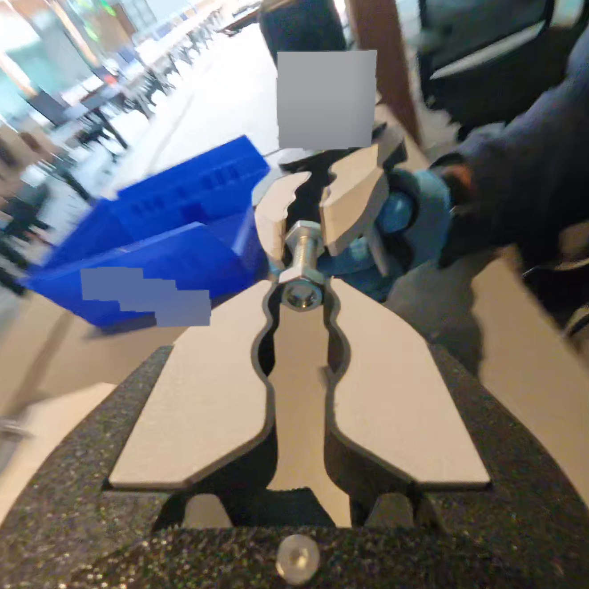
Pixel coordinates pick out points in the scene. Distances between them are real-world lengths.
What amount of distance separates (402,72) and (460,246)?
1.639 m

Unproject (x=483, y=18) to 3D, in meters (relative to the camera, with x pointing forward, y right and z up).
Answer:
(1.338, 0.681, 0.984)

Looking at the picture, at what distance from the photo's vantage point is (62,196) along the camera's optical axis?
4183 mm

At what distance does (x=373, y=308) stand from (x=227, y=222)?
49.6cm

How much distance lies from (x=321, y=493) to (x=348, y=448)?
195 millimetres

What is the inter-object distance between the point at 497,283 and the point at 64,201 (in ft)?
15.526

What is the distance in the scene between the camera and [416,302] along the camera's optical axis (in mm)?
310

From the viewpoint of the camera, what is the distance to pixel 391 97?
5.451 ft

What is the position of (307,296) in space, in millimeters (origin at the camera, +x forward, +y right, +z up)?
(135, 5, -1)

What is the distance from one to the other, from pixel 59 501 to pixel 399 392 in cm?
6.6

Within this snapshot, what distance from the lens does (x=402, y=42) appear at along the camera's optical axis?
155.0 centimetres

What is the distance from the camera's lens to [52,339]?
558 millimetres

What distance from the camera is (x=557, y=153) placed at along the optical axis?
306mm

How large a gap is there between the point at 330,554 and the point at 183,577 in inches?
0.77

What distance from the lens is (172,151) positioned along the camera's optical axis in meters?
1.044

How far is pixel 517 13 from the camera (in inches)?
52.47

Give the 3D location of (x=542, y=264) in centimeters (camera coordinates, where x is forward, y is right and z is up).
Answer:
(36.0, 25.2, 2.9)

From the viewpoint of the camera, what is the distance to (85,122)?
4.130m
